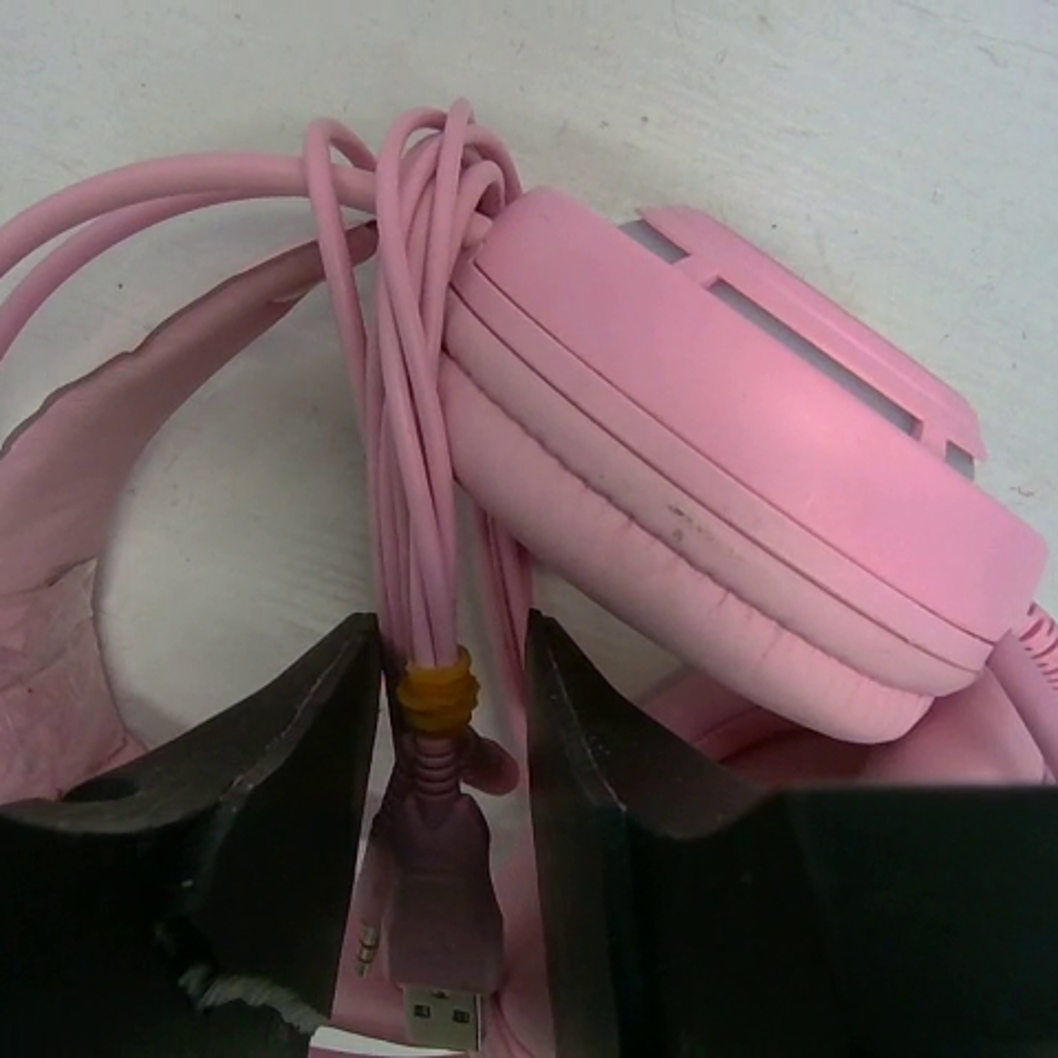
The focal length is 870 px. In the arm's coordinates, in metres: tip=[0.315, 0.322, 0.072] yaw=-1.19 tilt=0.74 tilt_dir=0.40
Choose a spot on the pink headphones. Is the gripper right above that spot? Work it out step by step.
Pink headphones: pixel (666, 424)
Going straight down, the gripper lands at: (451, 638)
Gap right in the picture ≈ 0.027 m
Gap up in the picture ≈ 0.037 m
Picture right, in the arm's axes = (cos(yaw), sin(yaw)) = (cos(-1.19), sin(-1.19)) = (0.372, -0.928)
Picture up, in the arm's axes = (-sin(yaw), cos(yaw)) = (0.928, 0.372)
Move = gap right × picture right + gap up × picture up = 0.027 × (0.372, -0.928) + 0.037 × (0.928, 0.372) = (0.044, -0.011) m
New position = tip + move = (0.315, 0.322) + (0.044, -0.011) = (0.359, 0.311) m
Length of the move = √(0.044² + (-0.011)²) = 0.045 m
Lined up (within 0.02 m)? 0.045 ≥ 0.02, so no
